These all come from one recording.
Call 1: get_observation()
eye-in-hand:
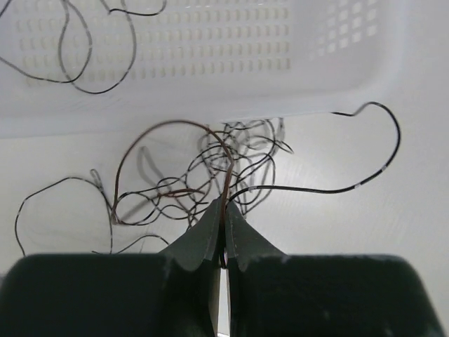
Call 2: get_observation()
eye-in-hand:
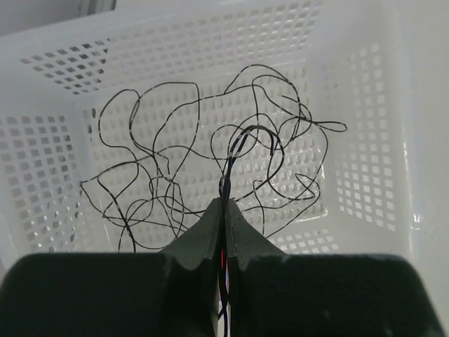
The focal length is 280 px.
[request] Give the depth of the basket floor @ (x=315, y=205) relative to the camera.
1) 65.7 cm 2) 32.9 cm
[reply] 2)
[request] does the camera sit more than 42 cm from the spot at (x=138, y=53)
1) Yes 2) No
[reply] 2)
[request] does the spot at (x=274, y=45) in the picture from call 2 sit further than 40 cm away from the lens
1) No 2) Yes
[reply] 1)
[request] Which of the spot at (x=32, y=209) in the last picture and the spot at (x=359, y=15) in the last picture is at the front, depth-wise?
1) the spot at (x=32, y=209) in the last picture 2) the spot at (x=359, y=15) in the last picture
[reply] 2)
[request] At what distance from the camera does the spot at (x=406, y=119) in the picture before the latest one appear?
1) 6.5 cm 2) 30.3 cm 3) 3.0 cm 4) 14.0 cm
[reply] 2)
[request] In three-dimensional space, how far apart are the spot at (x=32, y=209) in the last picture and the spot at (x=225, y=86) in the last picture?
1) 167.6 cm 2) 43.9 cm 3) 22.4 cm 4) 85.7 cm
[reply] 3)
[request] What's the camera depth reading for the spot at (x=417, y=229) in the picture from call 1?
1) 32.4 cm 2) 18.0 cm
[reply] 1)
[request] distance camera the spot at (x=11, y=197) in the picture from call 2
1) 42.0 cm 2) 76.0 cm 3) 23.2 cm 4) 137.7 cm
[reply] 3)
